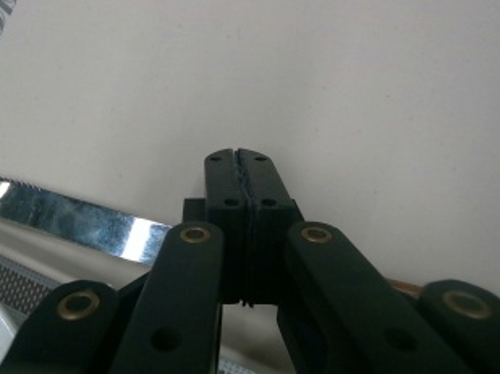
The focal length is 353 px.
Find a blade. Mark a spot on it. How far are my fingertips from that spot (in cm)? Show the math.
Where the fingertips would meet: at (242, 200), depth: about 11.2 cm
Blade: at (45, 212), depth: about 12.0 cm
Forward = object depth - fingertip depth = 12.0 - 11.2 = 0.8 cm
Right of the fingertips: about -6.7 cm
Down from the fingertips: about 0.4 cm
Straight-line distance = sqrt(forward^2 + right^2 + down^2) = sqrt(0.8^2 + (-6.7)^2 + 0.4^2) = 6.8 cm
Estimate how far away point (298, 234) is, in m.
0.077
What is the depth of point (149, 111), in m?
0.122
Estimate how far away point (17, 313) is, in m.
0.113
